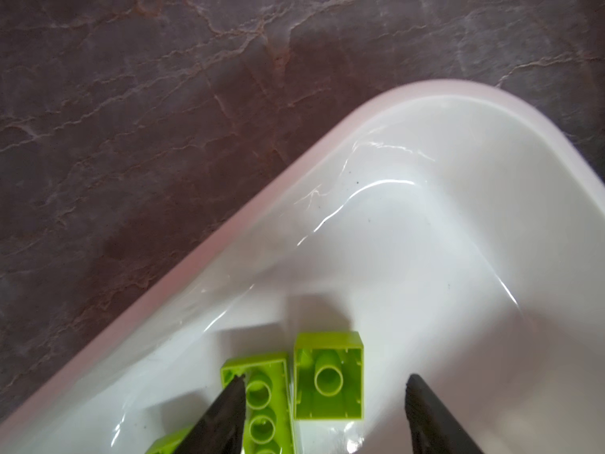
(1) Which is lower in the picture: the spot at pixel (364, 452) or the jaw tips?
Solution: The spot at pixel (364, 452)
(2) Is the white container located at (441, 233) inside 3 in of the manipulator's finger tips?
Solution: No
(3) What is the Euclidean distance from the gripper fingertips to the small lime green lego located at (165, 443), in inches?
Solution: Roughly 3.7 in
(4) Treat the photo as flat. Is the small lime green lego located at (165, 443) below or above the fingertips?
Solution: Below
